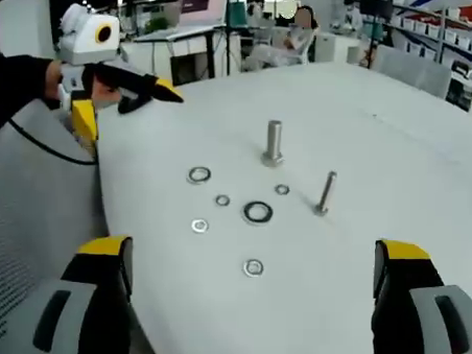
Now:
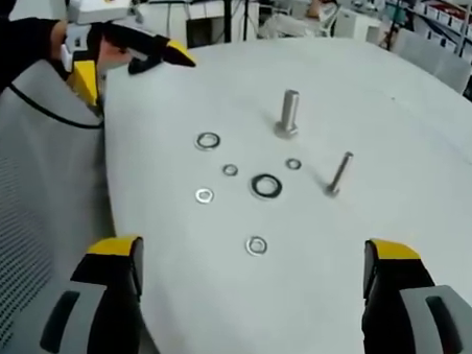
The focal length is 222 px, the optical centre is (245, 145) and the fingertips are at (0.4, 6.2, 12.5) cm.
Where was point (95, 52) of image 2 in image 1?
[89, 92]
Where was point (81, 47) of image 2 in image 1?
[78, 87]
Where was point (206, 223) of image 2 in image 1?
[202, 252]
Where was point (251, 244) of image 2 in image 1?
[248, 267]
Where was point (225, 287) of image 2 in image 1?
[225, 309]
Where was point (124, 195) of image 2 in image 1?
[122, 227]
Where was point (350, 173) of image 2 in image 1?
[335, 192]
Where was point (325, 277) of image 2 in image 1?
[321, 292]
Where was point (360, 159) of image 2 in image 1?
[345, 178]
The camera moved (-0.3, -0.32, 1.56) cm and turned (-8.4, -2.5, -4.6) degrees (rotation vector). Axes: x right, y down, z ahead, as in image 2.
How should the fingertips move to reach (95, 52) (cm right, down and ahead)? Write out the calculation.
Match in image 1: (89, 92)
Lens distortion: too large to triangulate
Depth ≈ 19.8 cm
Right of the camera ≈ -17.4 cm
Down from the camera ≈ -10.7 cm
Offset = (right, down, depth) - fingertips = (-17.4, -10.7, 19.8) - (0.4, 6.2, 12.5) = (-17.8, -16.9, 7.3) cm
Between the fingers? no
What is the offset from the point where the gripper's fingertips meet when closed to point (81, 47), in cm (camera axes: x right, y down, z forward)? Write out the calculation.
Match in image 1: (78, 87)
Lens distortion: large, but it has little effect on this depth
Without the rotation = (78, 87) rotated by (8.4, 2.5, 4.6) degrees = (91, 40)
Shift in x = 91 - 81 = 10 px
Pixels from centre = 91 - 245 = -154 px
Depth = (focal length × move right - pixels from centre × move ahead) / shift = (222 × (-0.3) - (-154) × 1.56) / 10 = (-66.6 - (-240.24)) / 10 = 173.64 / 10 = 17.4 cm
Right of the camera ≈ -17.7 cm
Down from the camera ≈ -10.6 cm
Offset = (right, down, depth) - fingertips = (-17.7, -10.6, 17.4) - (0.4, 6.2, 12.5) = (-18.1, -16.8, 4.9) cm
Between the fingers? no
